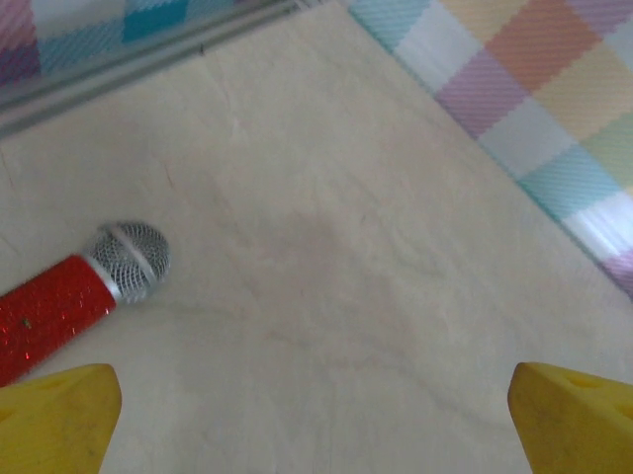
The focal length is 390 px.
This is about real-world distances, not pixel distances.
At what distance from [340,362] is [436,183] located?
0.26 meters

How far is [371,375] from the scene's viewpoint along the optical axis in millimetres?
312

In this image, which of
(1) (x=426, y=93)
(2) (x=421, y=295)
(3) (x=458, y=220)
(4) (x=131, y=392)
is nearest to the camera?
(4) (x=131, y=392)

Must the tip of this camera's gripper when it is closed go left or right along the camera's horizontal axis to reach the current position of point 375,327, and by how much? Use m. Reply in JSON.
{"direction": "right", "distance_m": 0.054}

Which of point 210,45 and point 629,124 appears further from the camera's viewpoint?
point 629,124

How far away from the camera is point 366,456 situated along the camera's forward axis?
28.3 cm

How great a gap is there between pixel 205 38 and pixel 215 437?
1.231 feet

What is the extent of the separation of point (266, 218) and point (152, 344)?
0.435 ft

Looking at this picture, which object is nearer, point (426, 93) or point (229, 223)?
point (229, 223)

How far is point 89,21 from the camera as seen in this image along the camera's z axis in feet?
1.10

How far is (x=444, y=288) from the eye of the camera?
390 mm

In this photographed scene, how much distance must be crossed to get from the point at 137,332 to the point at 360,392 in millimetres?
170

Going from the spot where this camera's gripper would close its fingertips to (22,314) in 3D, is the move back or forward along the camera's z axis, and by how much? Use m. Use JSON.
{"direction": "forward", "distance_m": 0.099}

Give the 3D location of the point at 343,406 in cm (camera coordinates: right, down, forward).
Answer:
(2.5, 12.7, 29.1)

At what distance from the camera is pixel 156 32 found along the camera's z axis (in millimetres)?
404

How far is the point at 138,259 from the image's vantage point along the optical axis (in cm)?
21.7

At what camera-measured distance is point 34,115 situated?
0.928 feet

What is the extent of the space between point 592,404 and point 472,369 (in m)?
0.33

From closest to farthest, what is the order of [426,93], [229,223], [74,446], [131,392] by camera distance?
1. [74,446]
2. [131,392]
3. [229,223]
4. [426,93]

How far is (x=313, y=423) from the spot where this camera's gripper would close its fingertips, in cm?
20.6

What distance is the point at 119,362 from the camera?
0.24 m

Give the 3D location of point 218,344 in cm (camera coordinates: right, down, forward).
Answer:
(-6.4, 7.3, 26.8)

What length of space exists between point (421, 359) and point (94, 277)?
0.874ft

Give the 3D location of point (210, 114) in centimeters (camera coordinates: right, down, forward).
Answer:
(-9.0, -11.1, 34.7)

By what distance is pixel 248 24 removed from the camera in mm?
437

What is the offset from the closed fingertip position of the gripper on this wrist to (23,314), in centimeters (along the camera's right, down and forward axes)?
(-14.4, 0.3, 9.9)

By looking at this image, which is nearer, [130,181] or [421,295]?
[130,181]
